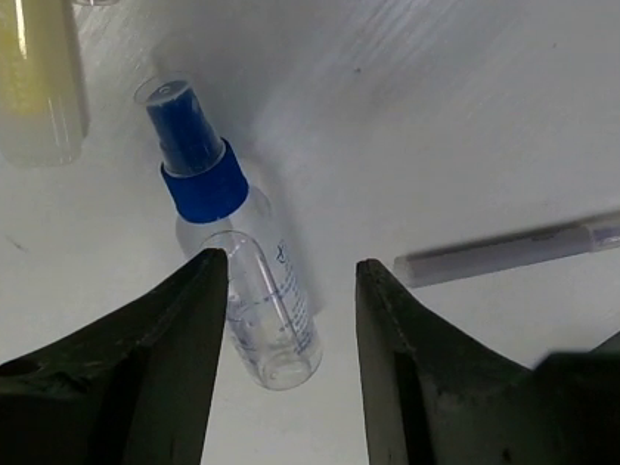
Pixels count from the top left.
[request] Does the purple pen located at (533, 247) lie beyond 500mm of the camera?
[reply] No.
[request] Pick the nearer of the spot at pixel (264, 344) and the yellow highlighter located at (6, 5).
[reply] yellow highlighter located at (6, 5)
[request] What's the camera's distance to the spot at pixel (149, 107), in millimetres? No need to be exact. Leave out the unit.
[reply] 154
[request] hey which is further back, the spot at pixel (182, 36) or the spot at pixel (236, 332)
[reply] spot at pixel (236, 332)
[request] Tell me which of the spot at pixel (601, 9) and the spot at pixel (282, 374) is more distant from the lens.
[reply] spot at pixel (282, 374)
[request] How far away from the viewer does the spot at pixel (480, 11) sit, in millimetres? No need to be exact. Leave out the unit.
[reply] 169
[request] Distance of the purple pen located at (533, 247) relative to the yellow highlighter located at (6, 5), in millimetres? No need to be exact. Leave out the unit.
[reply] 202
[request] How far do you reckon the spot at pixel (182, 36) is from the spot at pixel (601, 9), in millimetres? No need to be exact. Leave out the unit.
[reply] 128
